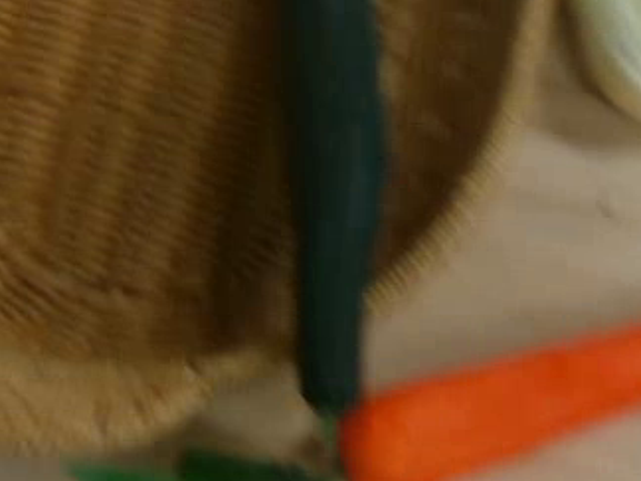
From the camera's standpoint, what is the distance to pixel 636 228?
1.483ft

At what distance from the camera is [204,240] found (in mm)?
439

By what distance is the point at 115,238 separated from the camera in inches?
17.37

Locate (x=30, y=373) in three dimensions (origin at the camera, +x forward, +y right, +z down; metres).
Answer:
(0.372, -0.092, 0.042)

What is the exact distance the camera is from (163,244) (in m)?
0.44

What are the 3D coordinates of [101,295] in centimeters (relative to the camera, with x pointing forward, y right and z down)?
(43.3, -8.0, 2.0)

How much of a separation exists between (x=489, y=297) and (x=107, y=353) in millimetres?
141

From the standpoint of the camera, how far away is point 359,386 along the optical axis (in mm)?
356

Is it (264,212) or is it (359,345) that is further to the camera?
(264,212)

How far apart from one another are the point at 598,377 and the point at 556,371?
0.55 inches

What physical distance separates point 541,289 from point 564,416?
0.192ft

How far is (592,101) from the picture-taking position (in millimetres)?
468

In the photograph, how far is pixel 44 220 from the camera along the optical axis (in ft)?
1.45

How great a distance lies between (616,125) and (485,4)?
7.9 centimetres

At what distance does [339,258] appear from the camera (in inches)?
13.87

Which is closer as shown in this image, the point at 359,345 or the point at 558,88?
the point at 359,345

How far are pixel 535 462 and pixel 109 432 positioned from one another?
0.499ft

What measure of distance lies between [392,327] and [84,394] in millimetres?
124

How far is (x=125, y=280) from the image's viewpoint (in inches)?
17.14

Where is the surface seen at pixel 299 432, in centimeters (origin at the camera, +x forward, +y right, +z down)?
(42.3, -0.7, 6.9)
